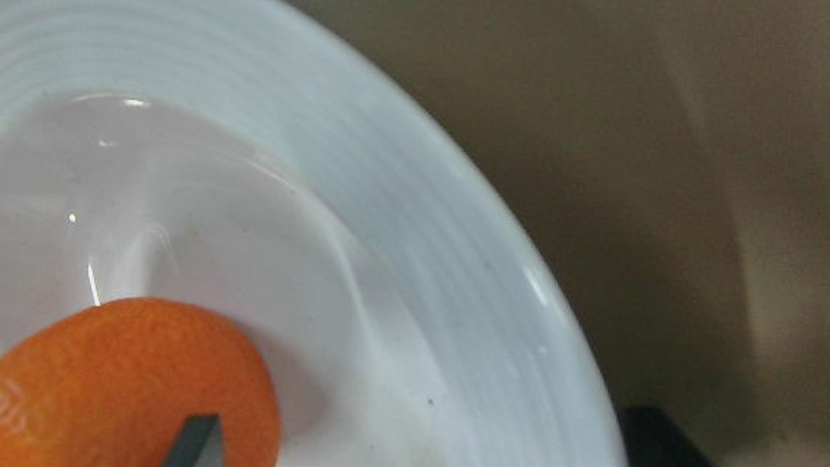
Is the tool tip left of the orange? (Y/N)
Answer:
N
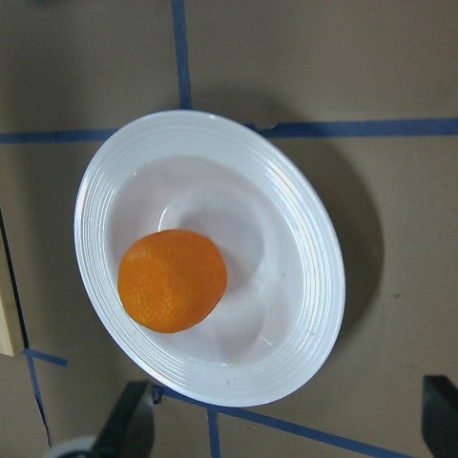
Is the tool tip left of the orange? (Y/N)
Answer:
N
